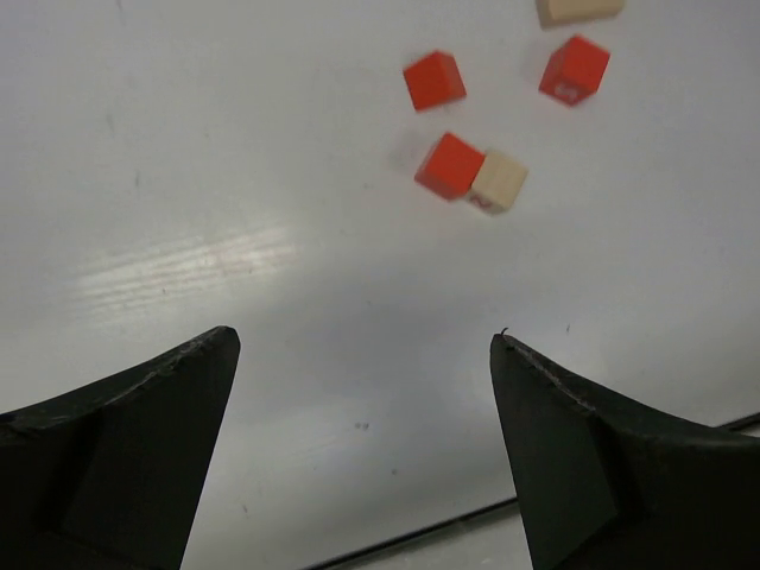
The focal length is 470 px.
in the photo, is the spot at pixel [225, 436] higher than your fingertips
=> No.
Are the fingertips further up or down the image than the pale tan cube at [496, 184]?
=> In the image, the fingertips appear further down.
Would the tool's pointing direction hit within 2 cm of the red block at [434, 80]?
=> no
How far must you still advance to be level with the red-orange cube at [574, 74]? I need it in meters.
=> Estimated 0.220 m.
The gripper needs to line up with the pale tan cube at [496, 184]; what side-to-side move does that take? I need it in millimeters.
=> It comes to 79 mm to the right.
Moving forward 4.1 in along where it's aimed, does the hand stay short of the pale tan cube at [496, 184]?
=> yes
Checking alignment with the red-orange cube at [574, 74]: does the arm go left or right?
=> I'm going with right.
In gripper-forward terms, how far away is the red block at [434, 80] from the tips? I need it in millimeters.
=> 214 mm from the fingertips.
